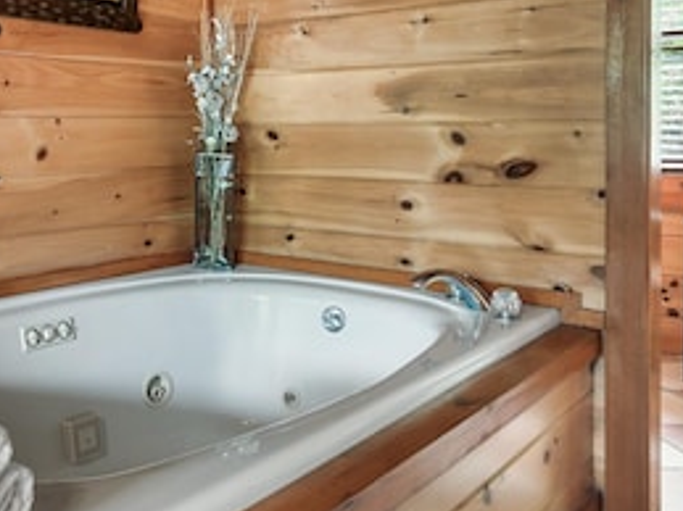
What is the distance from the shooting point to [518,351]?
1.69 m

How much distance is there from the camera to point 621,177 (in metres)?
1.90

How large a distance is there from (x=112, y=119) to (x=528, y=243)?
3.76ft

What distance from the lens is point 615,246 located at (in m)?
1.93

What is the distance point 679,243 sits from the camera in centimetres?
369

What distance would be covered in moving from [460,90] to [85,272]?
1118mm

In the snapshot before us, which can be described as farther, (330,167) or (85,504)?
(330,167)

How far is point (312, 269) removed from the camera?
2.28m

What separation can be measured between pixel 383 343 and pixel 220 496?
1.04 metres

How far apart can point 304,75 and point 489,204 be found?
0.65 metres

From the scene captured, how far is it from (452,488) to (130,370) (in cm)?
88

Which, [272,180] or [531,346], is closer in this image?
[531,346]

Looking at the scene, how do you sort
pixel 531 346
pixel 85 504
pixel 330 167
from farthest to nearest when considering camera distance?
pixel 330 167, pixel 531 346, pixel 85 504

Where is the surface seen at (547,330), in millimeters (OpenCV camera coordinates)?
(424, 151, 1864)

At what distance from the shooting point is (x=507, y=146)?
6.63ft

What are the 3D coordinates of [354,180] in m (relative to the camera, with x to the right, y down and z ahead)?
(0.02, -0.23, 2.23)

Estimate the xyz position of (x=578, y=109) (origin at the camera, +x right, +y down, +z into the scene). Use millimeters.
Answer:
(534, -361, 1936)

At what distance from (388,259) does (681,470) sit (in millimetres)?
1027

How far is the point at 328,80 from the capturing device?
7.29 ft

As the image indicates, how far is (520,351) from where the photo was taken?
66.7 inches

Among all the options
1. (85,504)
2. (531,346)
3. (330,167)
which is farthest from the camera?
(330,167)

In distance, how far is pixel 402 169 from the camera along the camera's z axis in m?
2.16
